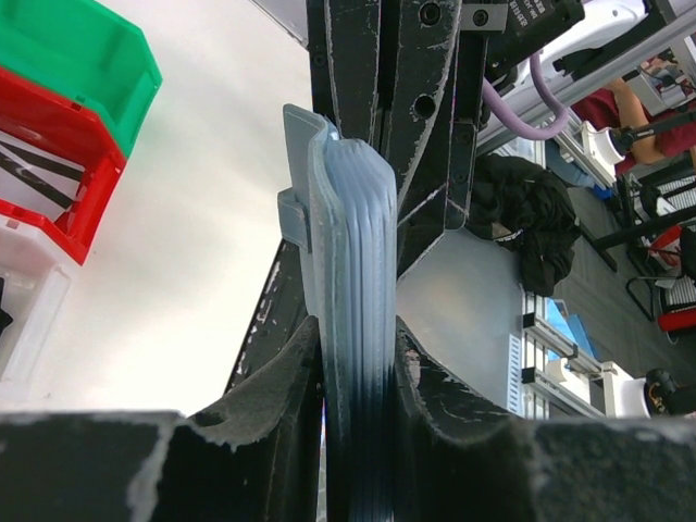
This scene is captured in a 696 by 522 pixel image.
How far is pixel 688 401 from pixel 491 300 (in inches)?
17.37

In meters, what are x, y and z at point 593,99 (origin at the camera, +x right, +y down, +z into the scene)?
(0.816, -0.537, 1.535)

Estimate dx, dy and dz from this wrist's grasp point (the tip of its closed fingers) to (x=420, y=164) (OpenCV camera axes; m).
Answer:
(0.028, -0.059, 0.046)

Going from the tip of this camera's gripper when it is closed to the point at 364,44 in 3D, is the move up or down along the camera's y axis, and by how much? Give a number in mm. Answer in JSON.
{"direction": "up", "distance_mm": 96}

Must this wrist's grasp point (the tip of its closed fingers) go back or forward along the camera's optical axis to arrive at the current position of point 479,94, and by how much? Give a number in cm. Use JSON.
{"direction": "forward", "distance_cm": 4.9}

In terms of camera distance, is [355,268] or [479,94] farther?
[479,94]

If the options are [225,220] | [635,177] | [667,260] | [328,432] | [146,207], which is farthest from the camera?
[635,177]

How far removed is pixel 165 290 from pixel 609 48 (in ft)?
1.660

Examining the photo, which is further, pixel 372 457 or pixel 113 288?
pixel 113 288

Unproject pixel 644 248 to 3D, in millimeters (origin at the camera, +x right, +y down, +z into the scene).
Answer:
(2566, -108, 3980)

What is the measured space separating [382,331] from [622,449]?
64mm

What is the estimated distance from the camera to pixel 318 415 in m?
0.101

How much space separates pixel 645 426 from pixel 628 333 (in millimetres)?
3995

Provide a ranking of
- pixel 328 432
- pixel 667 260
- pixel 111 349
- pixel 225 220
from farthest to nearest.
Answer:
pixel 667 260 → pixel 225 220 → pixel 111 349 → pixel 328 432

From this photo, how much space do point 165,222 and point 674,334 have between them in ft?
15.741

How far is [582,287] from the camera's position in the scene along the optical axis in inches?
124.61

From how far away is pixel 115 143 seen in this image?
0.449 metres

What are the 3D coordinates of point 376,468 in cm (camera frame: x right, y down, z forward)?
(0.6, 4.3, 9.8)

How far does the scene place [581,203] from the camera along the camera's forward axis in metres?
3.707

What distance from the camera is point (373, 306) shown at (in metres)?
0.093

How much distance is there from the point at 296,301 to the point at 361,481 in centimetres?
49.1

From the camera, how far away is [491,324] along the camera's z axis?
0.827 m

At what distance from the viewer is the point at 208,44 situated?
63.8cm

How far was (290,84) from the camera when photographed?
0.712 metres

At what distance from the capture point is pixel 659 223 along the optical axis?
3449mm

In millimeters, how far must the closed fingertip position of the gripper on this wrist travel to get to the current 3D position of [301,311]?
441
